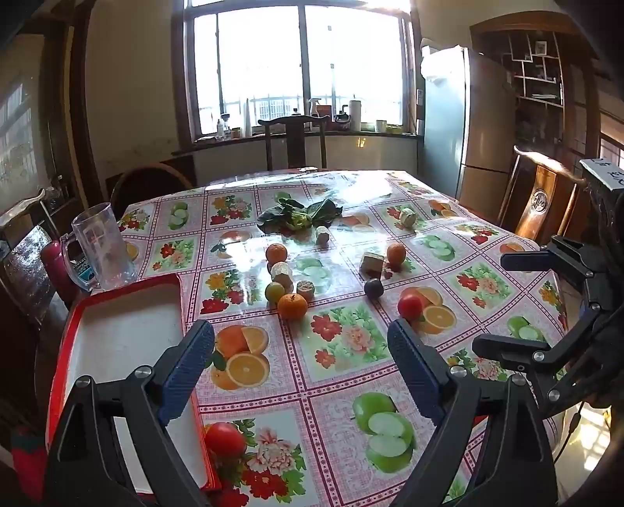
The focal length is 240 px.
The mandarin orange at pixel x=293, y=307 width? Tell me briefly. That'd be about 37 millimetres.
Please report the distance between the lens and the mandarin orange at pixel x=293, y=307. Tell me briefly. That's 278 millimetres.
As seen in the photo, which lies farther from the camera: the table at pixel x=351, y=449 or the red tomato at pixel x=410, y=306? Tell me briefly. The red tomato.
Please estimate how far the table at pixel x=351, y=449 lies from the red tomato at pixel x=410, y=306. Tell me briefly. They're about 177 millimetres apart.
